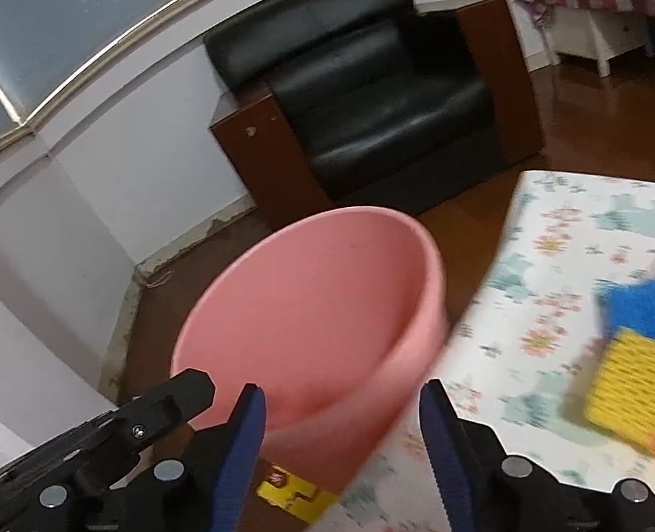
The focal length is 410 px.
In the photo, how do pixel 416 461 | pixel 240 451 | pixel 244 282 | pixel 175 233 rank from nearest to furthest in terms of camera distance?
pixel 240 451 < pixel 416 461 < pixel 244 282 < pixel 175 233

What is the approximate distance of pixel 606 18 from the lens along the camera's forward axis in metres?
1.25

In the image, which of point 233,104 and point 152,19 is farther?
point 152,19

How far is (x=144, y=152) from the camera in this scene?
163.5 cm

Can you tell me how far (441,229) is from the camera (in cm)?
110.4

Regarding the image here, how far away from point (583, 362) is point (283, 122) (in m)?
0.91

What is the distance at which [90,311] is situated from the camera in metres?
1.42

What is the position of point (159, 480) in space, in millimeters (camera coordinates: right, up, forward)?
(-35, -43, 70)

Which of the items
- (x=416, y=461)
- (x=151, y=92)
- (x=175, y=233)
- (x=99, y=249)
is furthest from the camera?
(x=175, y=233)

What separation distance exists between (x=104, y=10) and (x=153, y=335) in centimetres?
136.3

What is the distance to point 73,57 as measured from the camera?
1.32 metres

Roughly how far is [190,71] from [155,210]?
2.190 ft

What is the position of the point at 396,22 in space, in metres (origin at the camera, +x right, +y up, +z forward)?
(0.236, 0.886, 1.271)

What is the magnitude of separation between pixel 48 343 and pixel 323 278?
121.5 centimetres

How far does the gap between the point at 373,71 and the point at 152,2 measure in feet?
3.13

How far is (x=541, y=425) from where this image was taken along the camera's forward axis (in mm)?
181

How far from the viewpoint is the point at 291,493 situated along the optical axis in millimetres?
424

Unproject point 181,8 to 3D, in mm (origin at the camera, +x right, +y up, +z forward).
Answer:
(-583, 1019, 1298)

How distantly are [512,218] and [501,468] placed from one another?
0.26m

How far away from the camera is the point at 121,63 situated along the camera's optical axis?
136.8cm

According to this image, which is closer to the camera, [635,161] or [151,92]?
[635,161]

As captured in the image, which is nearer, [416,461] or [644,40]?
[416,461]

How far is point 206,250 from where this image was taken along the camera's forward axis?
1.79 metres
